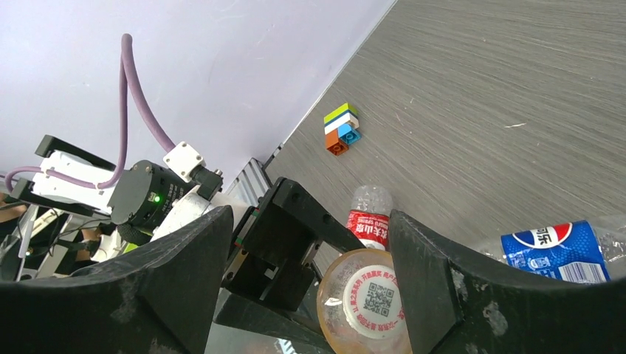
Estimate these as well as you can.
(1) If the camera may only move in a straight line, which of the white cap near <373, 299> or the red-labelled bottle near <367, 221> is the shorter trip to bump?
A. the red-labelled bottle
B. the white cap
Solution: B
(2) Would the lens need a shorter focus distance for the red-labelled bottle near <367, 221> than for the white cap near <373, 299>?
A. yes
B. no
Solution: B
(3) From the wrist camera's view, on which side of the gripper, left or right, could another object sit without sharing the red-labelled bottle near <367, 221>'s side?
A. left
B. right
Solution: A
